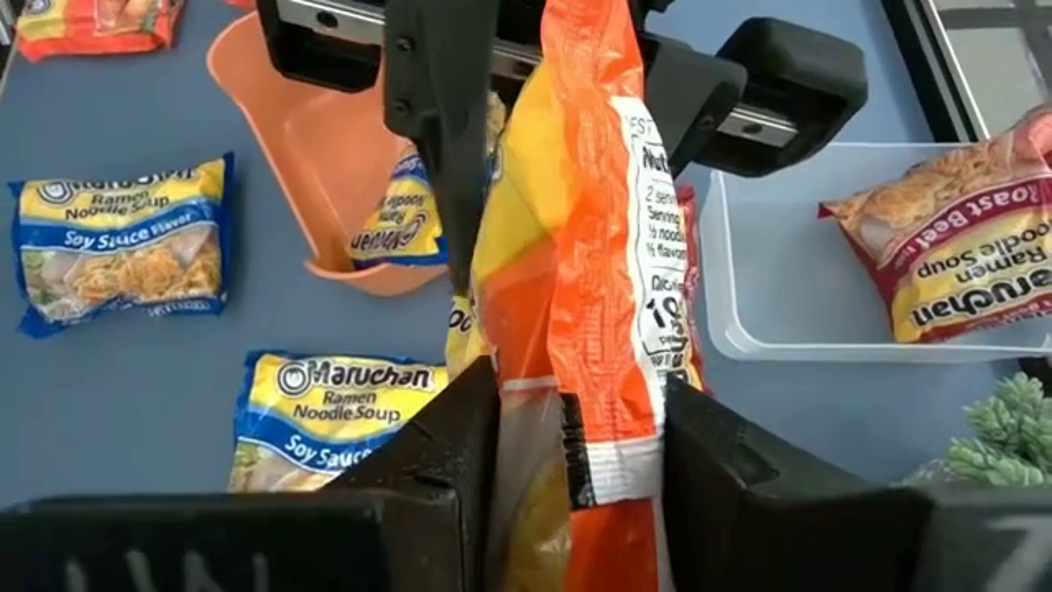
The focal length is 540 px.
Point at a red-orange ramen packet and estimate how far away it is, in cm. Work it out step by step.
Location: (944, 229)
Edge pixels: (934, 158), (1007, 322)
Apparent span = √((1007 − 934)² + (322 − 158)²) = 180 px
Real span ≈ 10.1 cm
Depth = focal length × real span / apparent span = 540 × 10.1 / 180 = 30.3 cm
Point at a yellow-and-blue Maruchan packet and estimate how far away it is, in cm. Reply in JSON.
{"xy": [122, 240], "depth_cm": 34.4}
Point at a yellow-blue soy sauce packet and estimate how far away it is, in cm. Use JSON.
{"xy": [326, 405], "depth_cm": 31.6}
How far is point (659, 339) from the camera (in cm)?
8.2
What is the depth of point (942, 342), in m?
0.307
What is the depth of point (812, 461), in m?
0.066
